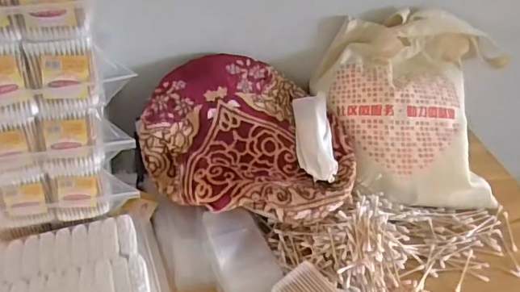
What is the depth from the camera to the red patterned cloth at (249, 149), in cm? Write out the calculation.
Edge pixels: (139, 143), (350, 143)
Real span parallel to the image plane ~ 28.9 cm
Span in the image = 350 - 139 = 211 px
Focal length ~ 490 px
Distance from the camera = focal length * real span / span in the image = 490 * 28.9 / 211 = 67.1 cm
